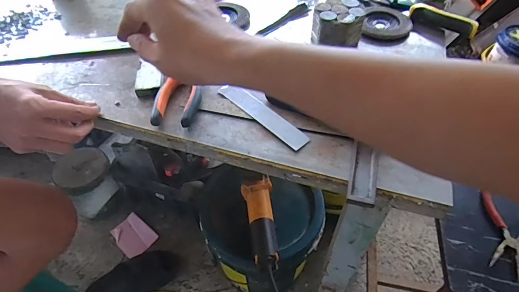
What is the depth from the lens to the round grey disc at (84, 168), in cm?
105.5
